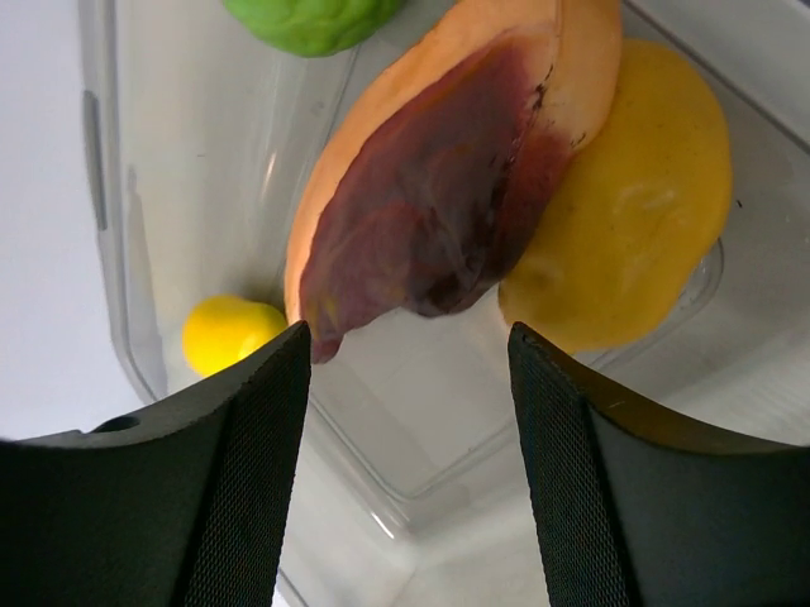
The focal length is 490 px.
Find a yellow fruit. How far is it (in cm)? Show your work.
Pixel: (637, 211)
Edges: (565, 174), (710, 247)
Apparent span = √((710 - 565)² + (247 - 174)²) = 162 px
True span ≈ 4.5 cm
Depth = focal length × true span / apparent span = 490 × 4.5 / 162 = 13.6 cm
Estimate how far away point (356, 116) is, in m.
0.19
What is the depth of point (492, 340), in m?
0.27
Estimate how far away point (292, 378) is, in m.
0.12
